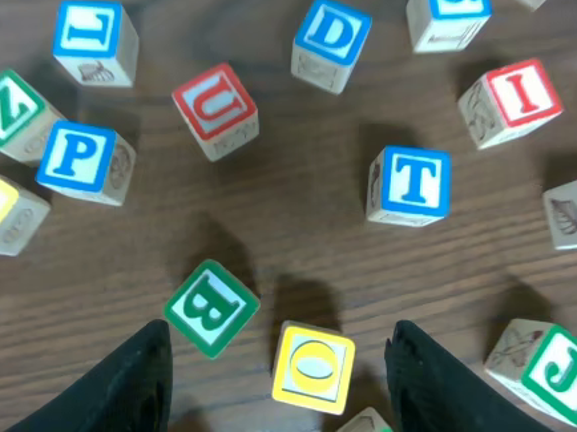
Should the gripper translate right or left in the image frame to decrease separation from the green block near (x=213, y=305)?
Left
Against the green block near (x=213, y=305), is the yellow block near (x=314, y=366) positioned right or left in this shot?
Right
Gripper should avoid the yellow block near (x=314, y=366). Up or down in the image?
Up
